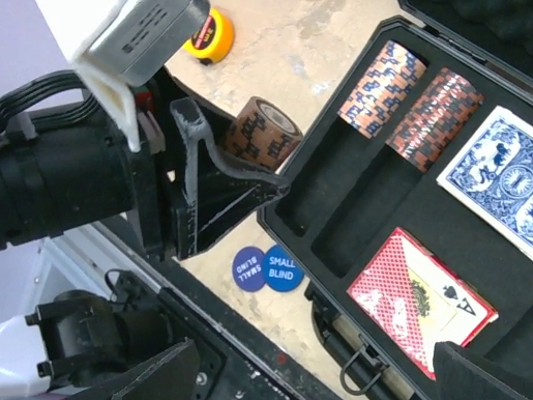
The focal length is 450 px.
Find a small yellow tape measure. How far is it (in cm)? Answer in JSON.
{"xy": [209, 45], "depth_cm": 49.9}
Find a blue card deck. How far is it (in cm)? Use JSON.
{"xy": [516, 177], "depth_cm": 29.3}
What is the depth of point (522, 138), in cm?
29.3
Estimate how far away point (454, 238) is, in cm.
31.7
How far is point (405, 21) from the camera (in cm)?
34.6
